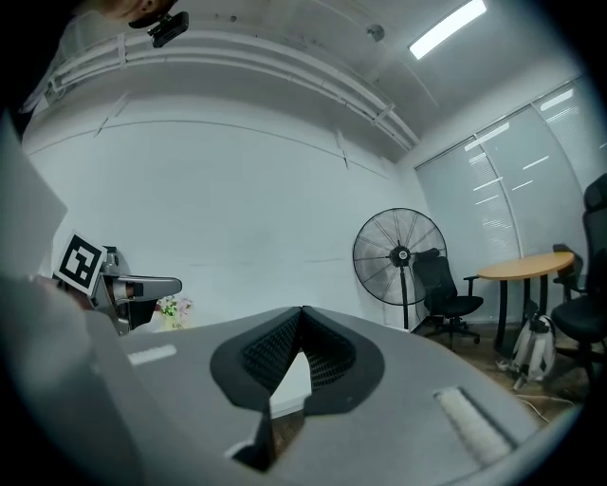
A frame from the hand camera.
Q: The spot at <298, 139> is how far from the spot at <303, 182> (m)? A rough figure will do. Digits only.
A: 0.50
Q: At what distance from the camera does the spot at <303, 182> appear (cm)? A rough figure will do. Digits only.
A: 108
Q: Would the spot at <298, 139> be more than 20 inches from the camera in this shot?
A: yes
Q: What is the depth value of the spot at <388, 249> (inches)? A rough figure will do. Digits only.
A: 43
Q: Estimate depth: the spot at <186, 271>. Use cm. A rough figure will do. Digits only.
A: 61
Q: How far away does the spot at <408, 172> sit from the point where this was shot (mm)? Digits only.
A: 1865
